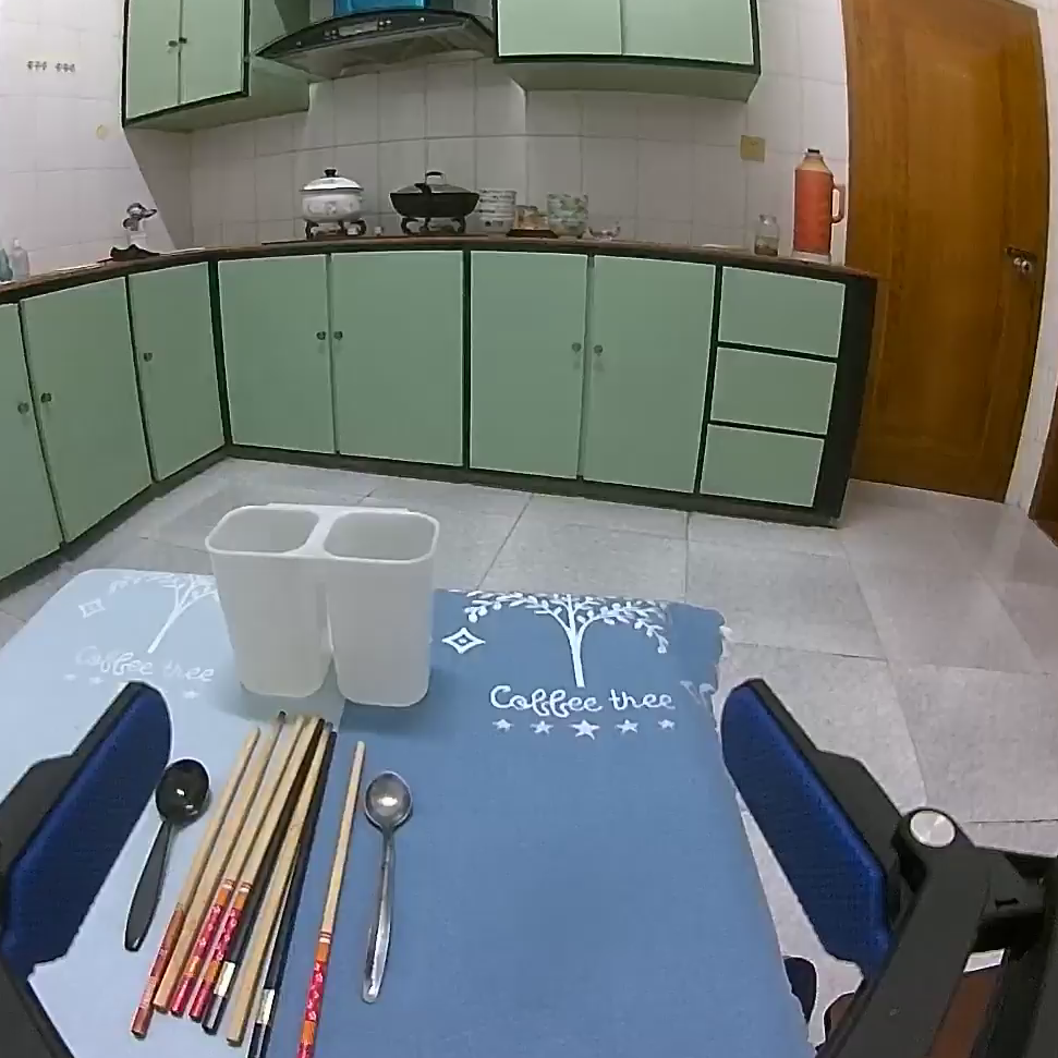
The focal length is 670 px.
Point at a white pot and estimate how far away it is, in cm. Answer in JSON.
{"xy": [326, 201], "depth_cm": 215.5}
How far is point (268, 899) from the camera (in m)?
0.305
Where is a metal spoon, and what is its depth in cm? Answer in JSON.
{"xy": [387, 797], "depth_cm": 37.3}
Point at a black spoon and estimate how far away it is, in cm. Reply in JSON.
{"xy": [181, 797], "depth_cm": 35.4}
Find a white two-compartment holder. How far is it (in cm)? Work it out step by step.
Position in the image: (314, 584)
Edge pixels: (219, 596), (431, 609)
Size in pixels = √((431 − 219)² + (609 − 596)²) = 212 px
True size ≈ 14.4 cm
Distance = focal length × true size ÷ size in pixels = 670 × 14.4 ÷ 212 = 45.5 cm
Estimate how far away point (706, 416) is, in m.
1.838
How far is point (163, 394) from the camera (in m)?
2.044
